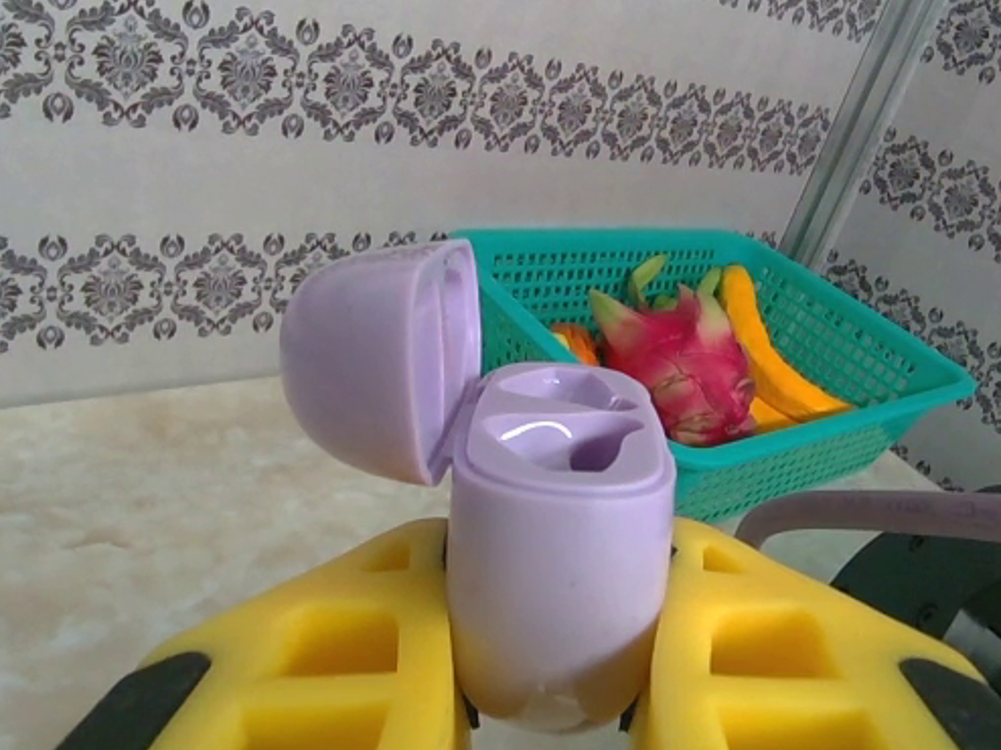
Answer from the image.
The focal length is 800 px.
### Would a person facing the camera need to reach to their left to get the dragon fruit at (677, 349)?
yes

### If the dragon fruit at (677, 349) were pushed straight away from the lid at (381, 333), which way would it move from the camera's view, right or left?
right

